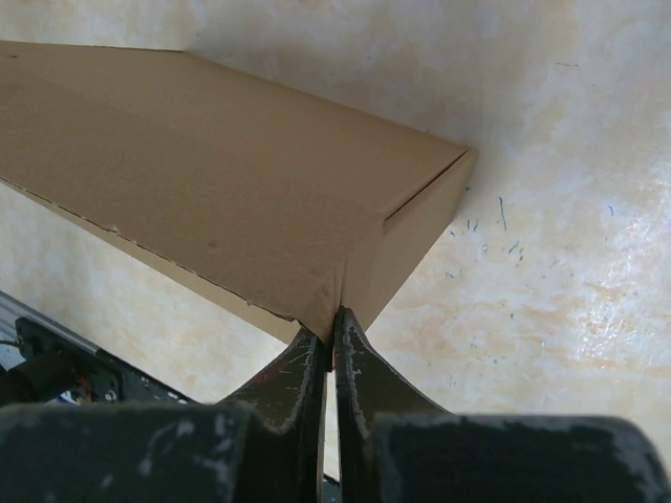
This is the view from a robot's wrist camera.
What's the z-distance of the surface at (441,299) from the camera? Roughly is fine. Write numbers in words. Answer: Thirty-six centimetres.
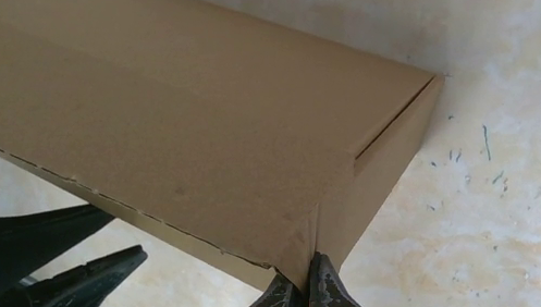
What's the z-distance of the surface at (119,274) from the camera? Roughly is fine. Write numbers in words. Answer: Twenty-one centimetres.
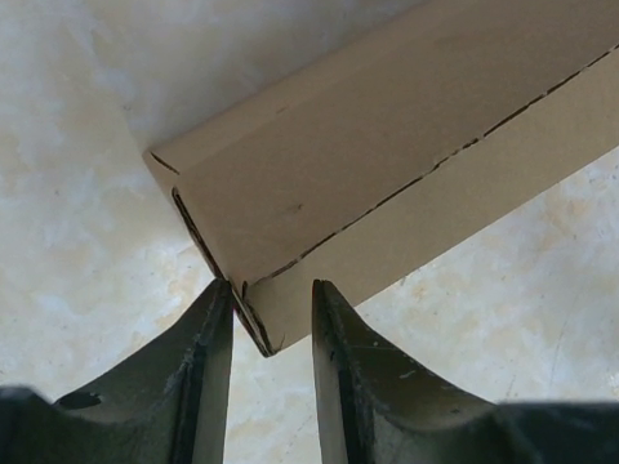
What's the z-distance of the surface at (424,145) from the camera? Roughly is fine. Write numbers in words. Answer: Sixteen centimetres.
